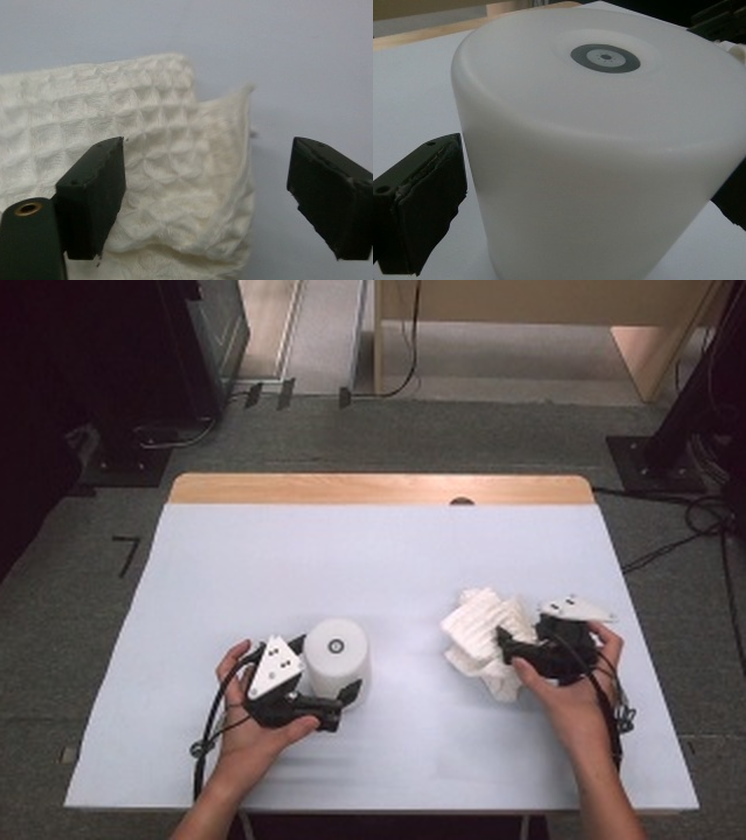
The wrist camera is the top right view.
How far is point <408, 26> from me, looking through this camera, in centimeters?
About 144.7 cm from the camera.
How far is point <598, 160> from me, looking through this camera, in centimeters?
About 4.7 cm from the camera.
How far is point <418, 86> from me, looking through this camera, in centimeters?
About 26.3 cm from the camera.
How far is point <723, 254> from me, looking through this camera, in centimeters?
About 15.4 cm from the camera.
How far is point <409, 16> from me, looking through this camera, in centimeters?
About 141.8 cm from the camera.
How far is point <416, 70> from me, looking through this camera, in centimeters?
About 28.7 cm from the camera.
